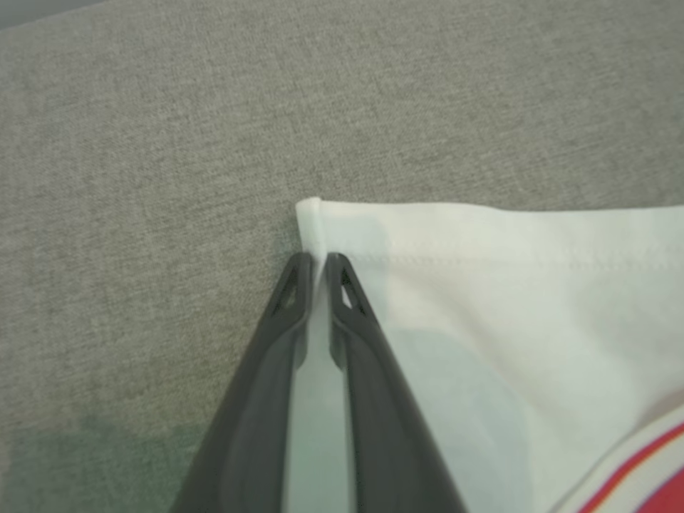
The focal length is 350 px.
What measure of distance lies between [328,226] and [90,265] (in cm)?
7.4

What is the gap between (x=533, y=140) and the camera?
12.6cm

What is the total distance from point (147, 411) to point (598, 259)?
0.15 m

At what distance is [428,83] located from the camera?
12.5 cm

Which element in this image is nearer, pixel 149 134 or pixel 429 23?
pixel 149 134

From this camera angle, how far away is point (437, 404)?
0.339 ft

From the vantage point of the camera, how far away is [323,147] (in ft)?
0.38

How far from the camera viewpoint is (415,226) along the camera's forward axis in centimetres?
11.3

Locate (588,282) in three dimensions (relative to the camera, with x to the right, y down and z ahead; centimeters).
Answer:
(7.9, 0.8, 11.7)

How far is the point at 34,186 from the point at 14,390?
2.48 inches

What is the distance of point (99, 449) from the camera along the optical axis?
0.298 ft

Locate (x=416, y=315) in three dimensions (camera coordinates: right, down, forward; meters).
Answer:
(0.023, 0.018, 0.109)

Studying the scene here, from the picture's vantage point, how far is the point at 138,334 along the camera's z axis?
9.7 cm

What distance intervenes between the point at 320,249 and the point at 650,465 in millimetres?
116

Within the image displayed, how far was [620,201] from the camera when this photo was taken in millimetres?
126

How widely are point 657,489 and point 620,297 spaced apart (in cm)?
5.6

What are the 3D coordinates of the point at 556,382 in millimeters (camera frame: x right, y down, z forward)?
(63, 37, 108)

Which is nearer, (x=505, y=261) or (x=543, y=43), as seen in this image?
(x=505, y=261)

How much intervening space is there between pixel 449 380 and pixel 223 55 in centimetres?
13.2

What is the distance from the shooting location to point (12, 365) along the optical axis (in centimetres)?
9.0

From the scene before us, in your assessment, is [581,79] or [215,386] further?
[581,79]
